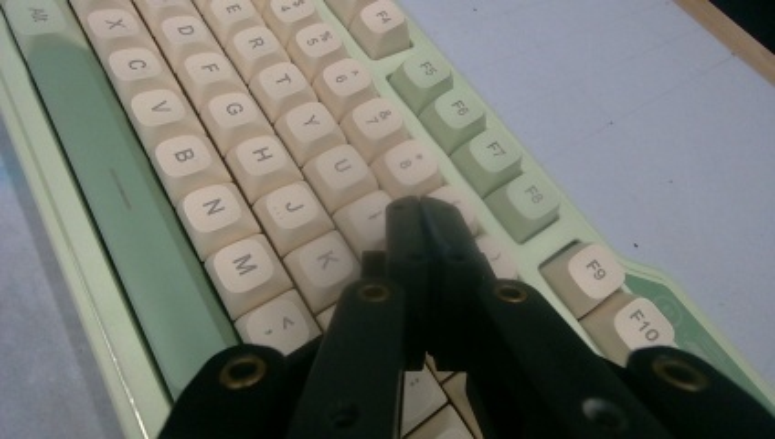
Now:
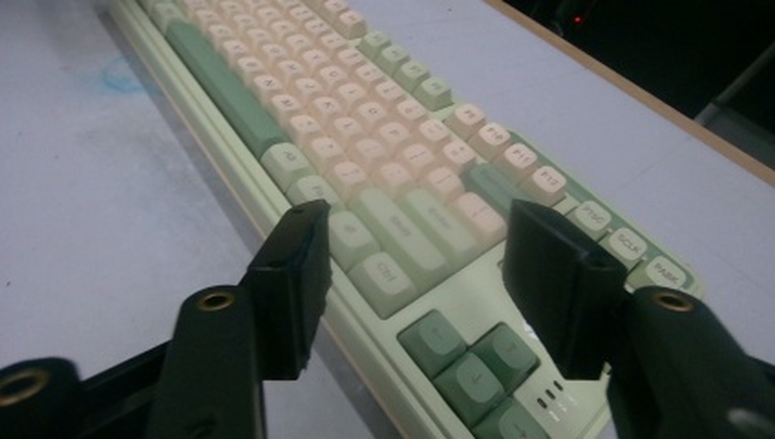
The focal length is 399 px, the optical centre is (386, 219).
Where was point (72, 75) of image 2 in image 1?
out of view
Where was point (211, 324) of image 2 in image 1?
on the gripper
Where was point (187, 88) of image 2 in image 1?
[59, 214]
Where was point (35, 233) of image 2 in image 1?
out of view
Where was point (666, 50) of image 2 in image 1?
out of view
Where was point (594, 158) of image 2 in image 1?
[754, 252]
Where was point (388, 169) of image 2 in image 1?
out of view
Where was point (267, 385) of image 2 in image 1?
out of view
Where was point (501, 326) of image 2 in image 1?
out of view
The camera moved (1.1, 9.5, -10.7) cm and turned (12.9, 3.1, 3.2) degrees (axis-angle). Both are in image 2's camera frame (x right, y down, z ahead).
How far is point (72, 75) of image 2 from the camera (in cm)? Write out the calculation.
In image 1: out of view, so can't triangulate
Estimated depth ≈ 22.1 cm
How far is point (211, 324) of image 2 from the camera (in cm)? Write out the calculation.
In image 1: it moves with the camera, so can't triangulate
Estimated depth ≈ 6.3 cm
